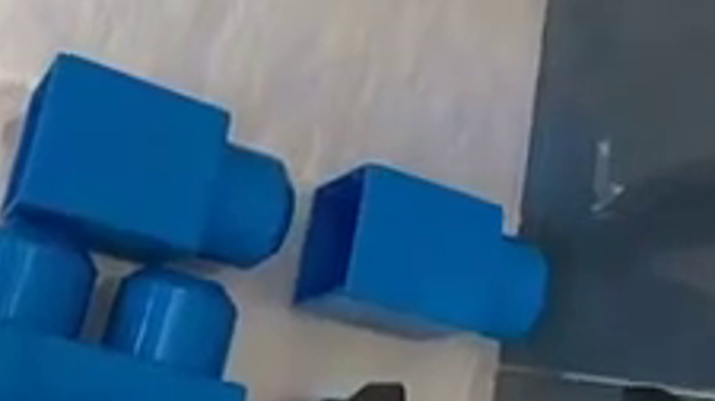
Prompt: To grasp the blue block at (131, 176), what opening width is needed? Round it.
Response: Probably around 0.03 metres.

Prompt: From end to end, how long is the blue block at (131, 176)? Round it.
Response: I'd guess 0.06 metres.

